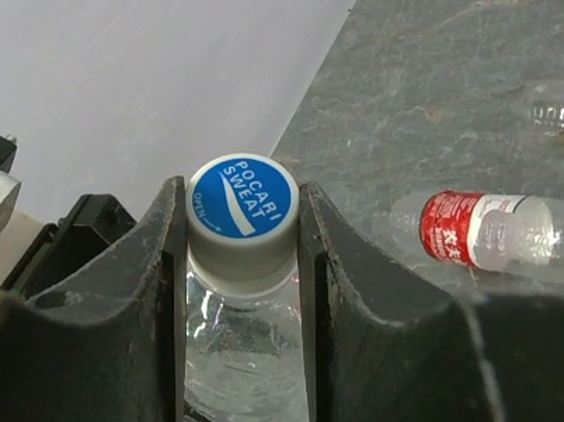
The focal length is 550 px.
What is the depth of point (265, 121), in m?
0.898
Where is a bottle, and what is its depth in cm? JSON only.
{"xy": [526, 236], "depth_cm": 40.9}
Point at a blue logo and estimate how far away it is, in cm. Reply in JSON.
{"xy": [243, 196], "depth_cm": 13.6}
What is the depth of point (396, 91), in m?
0.679
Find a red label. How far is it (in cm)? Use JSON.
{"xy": [445, 222], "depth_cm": 46.1}
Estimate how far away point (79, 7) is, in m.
0.737
